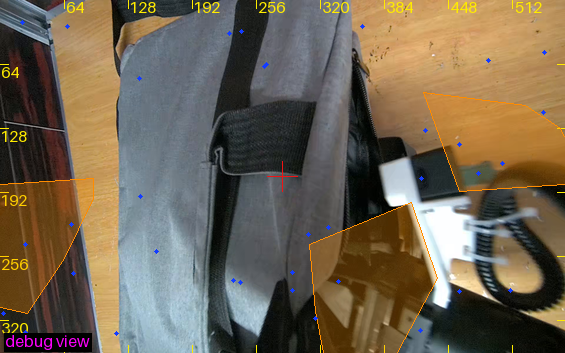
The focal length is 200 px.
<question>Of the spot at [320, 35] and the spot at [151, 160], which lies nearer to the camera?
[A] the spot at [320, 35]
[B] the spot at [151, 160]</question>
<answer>A</answer>
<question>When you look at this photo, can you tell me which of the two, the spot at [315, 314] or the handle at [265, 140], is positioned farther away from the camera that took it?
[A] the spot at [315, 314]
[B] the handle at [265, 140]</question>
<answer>B</answer>
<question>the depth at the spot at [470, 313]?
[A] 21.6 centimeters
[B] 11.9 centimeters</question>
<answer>B</answer>
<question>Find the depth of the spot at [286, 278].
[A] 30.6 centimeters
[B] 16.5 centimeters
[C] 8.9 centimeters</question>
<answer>C</answer>
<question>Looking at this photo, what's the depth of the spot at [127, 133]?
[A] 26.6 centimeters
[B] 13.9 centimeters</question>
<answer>A</answer>
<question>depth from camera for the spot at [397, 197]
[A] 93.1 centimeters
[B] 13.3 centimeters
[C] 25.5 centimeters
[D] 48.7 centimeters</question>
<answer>B</answer>
